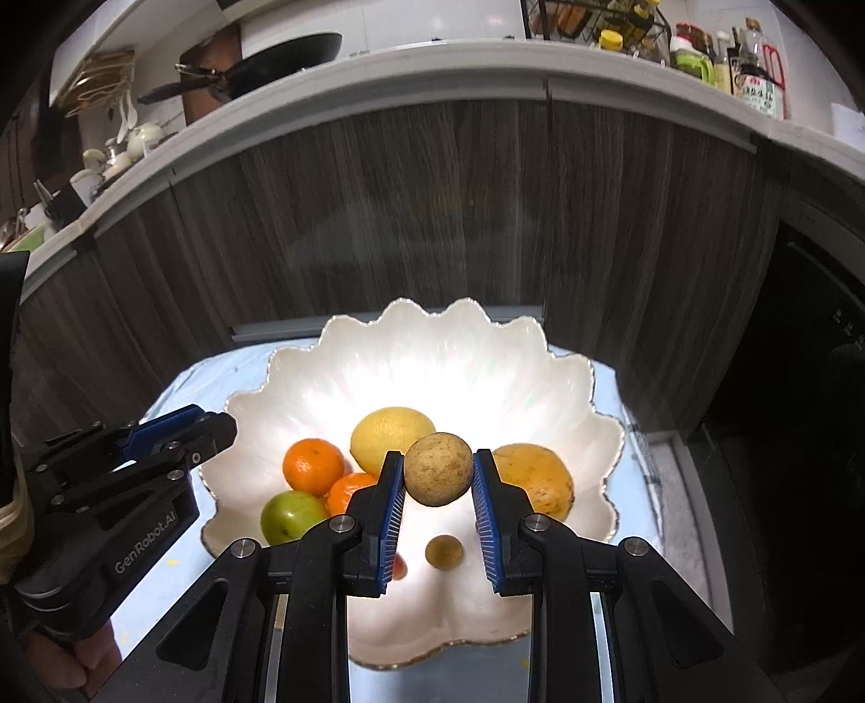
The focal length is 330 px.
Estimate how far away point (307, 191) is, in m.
0.391
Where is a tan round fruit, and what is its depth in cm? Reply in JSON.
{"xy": [437, 467], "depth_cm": 10.6}
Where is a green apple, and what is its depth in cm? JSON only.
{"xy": [291, 517], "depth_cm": 17.4}
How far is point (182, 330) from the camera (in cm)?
57.6
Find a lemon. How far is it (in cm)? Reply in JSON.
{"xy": [392, 436], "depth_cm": 21.0}
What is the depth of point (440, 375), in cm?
30.0
